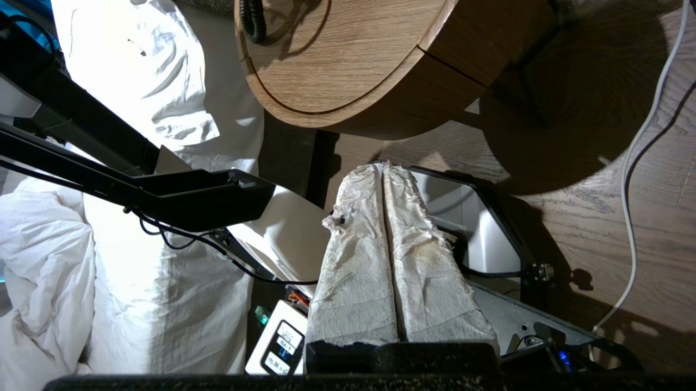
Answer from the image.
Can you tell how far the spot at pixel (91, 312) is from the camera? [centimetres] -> 119.9 centimetres, roughly.
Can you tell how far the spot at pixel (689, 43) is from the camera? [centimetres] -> 62.2 centimetres, roughly.
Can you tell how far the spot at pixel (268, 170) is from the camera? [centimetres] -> 103.8 centimetres, roughly.
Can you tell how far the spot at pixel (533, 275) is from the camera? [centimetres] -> 60.9 centimetres, roughly.
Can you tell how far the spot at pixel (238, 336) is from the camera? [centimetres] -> 107.3 centimetres, roughly.
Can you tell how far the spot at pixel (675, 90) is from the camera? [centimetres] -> 63.8 centimetres, roughly.
